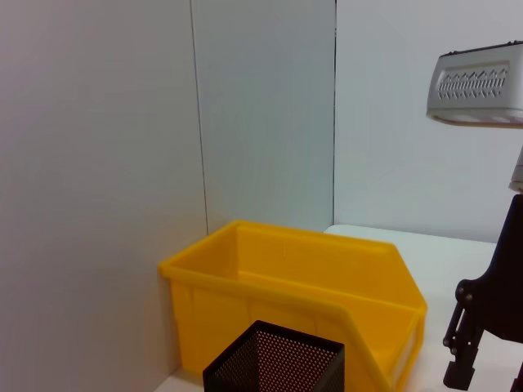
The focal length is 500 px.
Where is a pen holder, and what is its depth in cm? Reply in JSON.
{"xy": [274, 363], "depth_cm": 38.0}
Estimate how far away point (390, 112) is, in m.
0.818
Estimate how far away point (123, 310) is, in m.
0.426
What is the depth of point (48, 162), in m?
0.344
